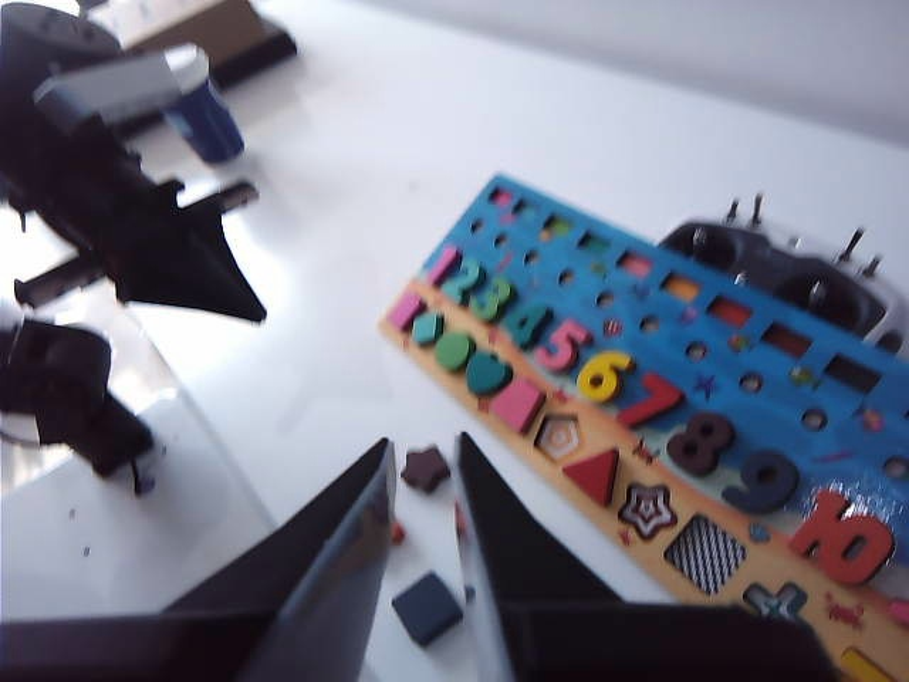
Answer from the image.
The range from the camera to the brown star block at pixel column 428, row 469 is 39.4 cm.
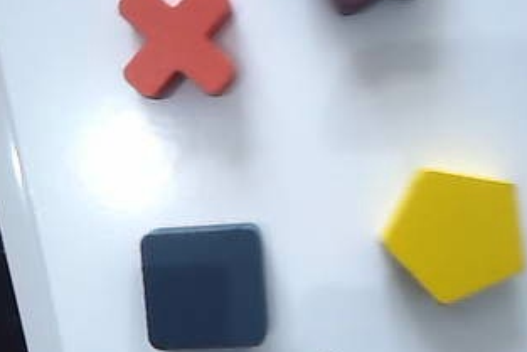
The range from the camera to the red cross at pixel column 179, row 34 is 19.8 cm.
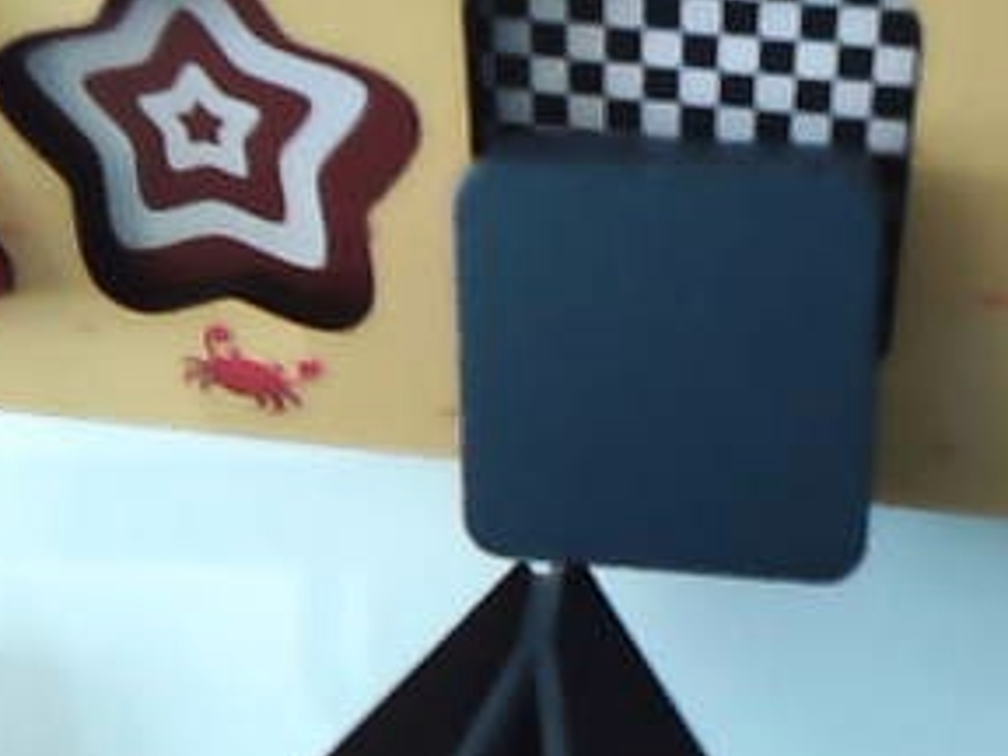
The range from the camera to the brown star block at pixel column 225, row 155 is 14.0 cm.
